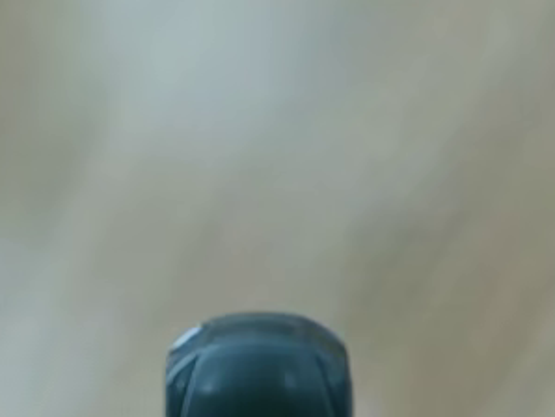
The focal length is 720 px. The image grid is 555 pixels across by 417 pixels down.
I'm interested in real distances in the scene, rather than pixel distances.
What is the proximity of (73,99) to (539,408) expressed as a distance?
0.144 metres

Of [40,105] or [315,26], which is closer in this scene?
[315,26]

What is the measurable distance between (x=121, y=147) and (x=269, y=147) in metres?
0.041

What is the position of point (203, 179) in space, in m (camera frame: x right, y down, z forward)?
(-0.018, -0.007, 0.191)

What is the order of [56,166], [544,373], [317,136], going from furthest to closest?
1. [56,166]
2. [317,136]
3. [544,373]

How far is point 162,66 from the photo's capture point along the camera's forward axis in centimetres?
19.5

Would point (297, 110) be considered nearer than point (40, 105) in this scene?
Yes

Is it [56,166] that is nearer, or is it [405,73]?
[405,73]

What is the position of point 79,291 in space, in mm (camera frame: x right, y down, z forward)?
(-54, 23, 201)

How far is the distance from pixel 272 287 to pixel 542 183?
0.070 m

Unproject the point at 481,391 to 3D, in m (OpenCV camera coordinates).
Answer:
(0.049, 0.044, 0.165)

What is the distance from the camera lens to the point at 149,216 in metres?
0.195

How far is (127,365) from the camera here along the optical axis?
0.196m

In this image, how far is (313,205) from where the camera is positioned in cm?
18.1

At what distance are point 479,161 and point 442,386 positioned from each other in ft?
0.179

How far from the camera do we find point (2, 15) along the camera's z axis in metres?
0.212

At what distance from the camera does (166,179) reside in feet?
0.637

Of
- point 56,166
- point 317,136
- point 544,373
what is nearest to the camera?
point 544,373

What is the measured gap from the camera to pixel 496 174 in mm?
167

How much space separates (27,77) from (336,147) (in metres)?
0.089

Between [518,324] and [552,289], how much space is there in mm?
11

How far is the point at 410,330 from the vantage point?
6.75 inches

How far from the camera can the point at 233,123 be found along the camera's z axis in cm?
18.8
